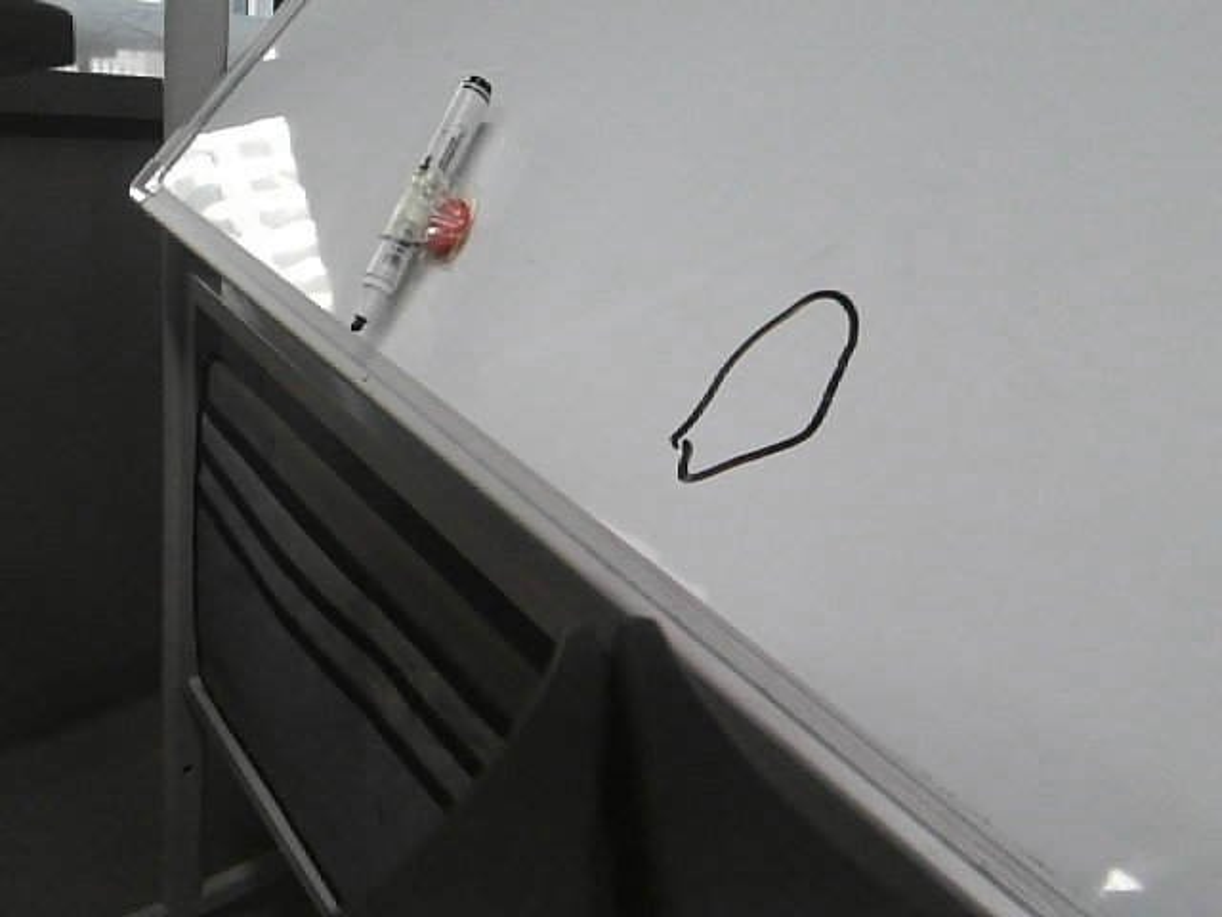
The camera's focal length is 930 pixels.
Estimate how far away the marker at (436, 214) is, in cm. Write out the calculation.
True size: about 3.1 cm
Opposite edges: (403, 196), (465, 229)
Size in pixels = sqrt((465 - 403)^2 + (229 - 196)^2) = 70 px
Distance = focal length * true size / size in pixels = 930 * 3.1 / 70 = 41.2 cm
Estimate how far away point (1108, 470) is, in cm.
26.7
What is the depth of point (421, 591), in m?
0.498
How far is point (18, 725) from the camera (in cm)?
119.8
